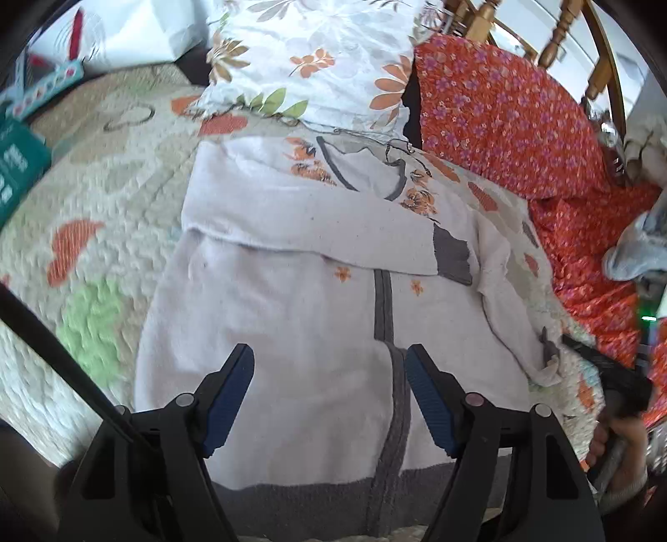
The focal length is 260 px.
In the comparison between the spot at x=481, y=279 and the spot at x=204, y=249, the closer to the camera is the spot at x=204, y=249.
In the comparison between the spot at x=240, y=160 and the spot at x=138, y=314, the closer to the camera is the spot at x=138, y=314.
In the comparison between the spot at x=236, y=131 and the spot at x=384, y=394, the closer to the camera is the spot at x=384, y=394.
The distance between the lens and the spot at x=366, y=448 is 167 mm.
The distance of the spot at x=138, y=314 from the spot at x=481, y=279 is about 388 mm.
